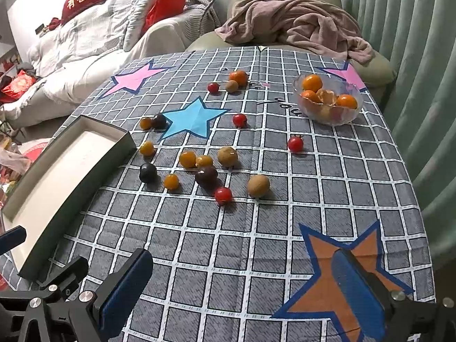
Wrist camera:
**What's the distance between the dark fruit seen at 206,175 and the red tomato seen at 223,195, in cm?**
3.3 centimetres.

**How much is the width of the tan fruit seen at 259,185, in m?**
0.027 metres.

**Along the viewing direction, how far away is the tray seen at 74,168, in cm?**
29.3 centimetres.

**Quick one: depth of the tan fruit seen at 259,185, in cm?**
23.6 centimetres.

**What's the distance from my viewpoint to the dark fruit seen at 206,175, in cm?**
24.8 centimetres.

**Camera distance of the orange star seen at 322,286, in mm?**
185 millimetres.

